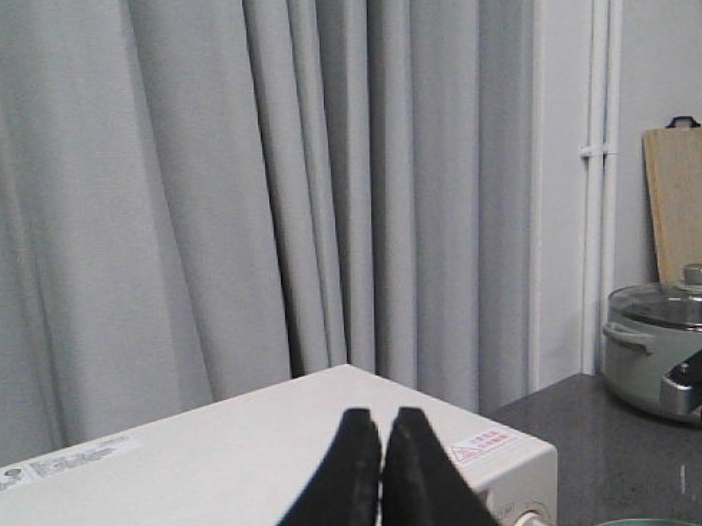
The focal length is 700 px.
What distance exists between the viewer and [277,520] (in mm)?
352

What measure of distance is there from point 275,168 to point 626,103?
631mm

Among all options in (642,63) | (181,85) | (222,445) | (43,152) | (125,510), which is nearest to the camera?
(125,510)

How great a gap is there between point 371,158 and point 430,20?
18.2 cm

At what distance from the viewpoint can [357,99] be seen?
0.772 meters

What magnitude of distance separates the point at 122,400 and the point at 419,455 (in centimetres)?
59.1

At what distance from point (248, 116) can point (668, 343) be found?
22.98 inches

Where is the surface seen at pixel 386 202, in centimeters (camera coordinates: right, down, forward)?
(4.1, -7.1, 82.9)

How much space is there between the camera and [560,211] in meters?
1.039

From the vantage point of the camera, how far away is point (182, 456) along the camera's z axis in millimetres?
428

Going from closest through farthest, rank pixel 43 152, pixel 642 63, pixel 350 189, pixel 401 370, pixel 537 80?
pixel 43 152 < pixel 350 189 < pixel 401 370 < pixel 537 80 < pixel 642 63

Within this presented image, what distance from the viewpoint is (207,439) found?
449 mm

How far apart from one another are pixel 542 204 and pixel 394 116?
1.032 ft

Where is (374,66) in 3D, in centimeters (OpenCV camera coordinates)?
(2.7, -22.2, 79.9)

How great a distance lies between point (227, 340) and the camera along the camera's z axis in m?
0.721

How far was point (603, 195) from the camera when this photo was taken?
1.071m

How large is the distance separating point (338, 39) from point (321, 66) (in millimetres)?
35

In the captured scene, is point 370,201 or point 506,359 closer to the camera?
point 370,201

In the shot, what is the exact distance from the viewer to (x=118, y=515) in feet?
1.196

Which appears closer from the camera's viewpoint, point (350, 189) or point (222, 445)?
point (222, 445)

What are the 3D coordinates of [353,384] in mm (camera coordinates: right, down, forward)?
(2, 91, 528)

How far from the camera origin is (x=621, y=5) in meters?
1.004
